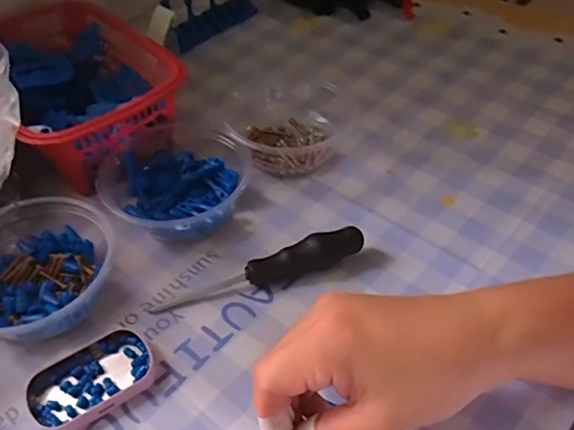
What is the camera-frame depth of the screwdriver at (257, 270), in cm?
36.3
